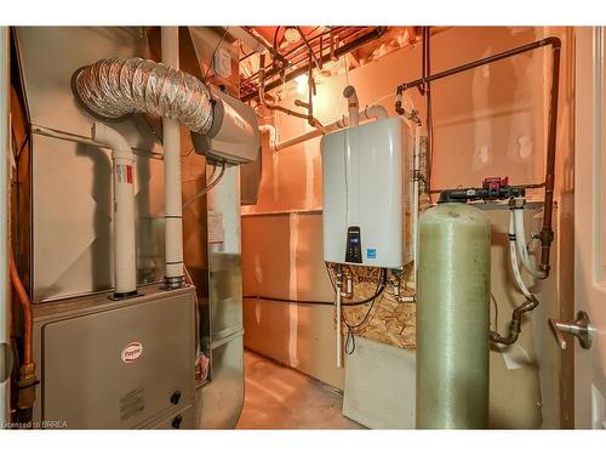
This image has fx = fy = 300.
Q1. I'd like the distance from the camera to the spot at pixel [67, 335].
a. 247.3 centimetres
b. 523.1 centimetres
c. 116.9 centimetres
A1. c

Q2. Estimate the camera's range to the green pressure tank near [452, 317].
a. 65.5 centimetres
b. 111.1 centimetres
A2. b

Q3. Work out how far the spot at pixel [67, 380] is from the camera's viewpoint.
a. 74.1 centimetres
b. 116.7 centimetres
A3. b

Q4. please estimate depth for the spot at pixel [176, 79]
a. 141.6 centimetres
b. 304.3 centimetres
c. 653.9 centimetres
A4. a

